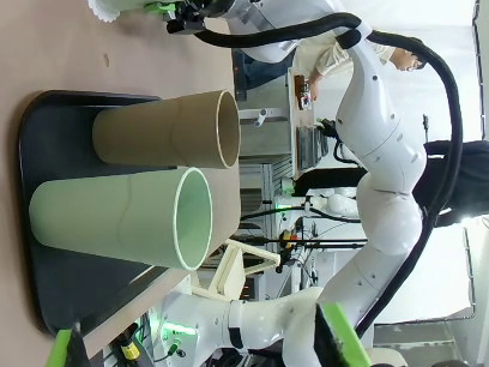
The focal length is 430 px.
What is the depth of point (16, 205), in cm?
36.7
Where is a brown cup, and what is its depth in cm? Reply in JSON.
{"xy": [188, 130], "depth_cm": 42.4}
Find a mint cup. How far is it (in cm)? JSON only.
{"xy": [151, 218], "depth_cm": 31.7}
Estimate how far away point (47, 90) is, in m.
0.412
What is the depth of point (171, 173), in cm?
34.1
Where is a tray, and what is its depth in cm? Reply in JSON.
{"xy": [76, 286], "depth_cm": 45.7}
